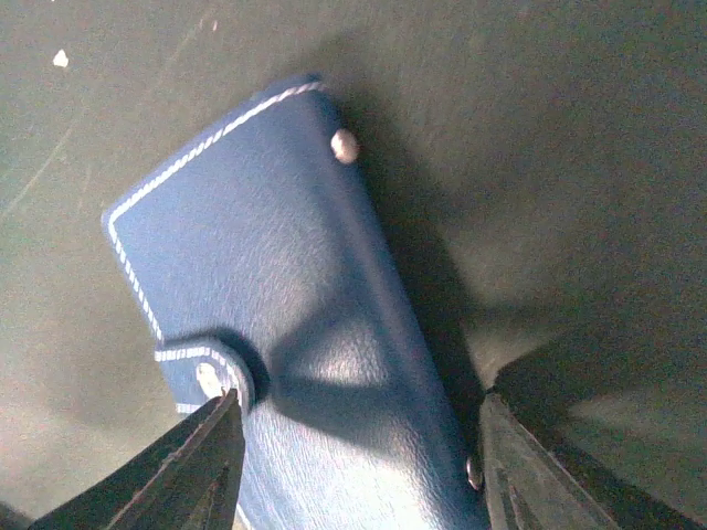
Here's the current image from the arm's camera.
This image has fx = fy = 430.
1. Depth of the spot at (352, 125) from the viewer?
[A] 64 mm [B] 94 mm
B
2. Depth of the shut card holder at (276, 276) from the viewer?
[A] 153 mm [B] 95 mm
B
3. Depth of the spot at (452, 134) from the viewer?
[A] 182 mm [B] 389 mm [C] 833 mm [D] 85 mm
D
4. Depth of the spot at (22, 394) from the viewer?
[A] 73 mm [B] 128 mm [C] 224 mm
C
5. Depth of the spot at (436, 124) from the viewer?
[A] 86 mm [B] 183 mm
A
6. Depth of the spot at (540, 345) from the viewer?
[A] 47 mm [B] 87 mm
B
